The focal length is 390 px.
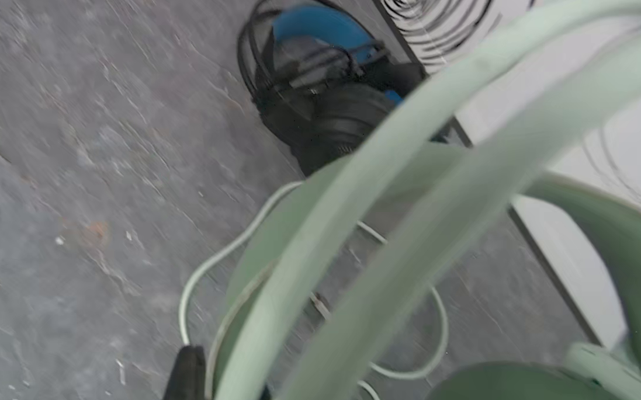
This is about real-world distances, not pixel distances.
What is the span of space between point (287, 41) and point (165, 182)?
0.698 feet

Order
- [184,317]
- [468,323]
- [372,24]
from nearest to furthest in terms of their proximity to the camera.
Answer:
[184,317] → [468,323] → [372,24]

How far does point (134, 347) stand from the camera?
0.935 ft

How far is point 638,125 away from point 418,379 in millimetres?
322

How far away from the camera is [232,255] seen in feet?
1.130

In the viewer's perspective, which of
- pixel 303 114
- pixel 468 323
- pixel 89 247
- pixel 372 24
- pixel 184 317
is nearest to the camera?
pixel 89 247

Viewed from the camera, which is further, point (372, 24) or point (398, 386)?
point (372, 24)

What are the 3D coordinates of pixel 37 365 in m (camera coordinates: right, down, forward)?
(-0.194, 0.109, 0.247)

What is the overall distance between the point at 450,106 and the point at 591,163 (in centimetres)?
51.5

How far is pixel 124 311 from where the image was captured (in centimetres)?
28.5

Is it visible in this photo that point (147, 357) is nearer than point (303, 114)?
Yes

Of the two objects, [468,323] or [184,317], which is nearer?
[184,317]

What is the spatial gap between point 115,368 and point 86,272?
0.068 m

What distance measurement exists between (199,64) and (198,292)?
205 mm

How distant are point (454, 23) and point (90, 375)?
540mm

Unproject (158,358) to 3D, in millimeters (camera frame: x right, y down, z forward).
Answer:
(-124, 113, 293)

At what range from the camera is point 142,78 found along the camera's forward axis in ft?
1.083

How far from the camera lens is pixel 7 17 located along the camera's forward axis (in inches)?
10.64

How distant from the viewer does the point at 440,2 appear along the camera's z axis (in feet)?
1.755

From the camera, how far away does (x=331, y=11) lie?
0.423 m

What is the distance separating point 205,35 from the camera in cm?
37.8

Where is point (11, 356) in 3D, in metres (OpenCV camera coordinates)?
(-0.209, 0.103, 0.238)

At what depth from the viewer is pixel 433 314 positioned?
451 mm
